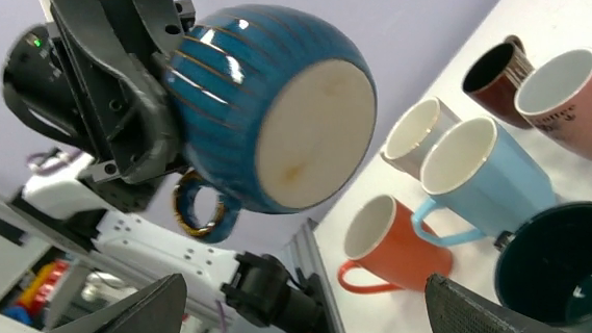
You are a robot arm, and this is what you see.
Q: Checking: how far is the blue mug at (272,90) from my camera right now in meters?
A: 0.145 m.
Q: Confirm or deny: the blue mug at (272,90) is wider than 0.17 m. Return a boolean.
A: False
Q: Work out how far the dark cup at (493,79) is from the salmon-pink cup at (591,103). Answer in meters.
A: 0.153 m.
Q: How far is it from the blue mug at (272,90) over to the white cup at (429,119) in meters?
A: 0.343 m.
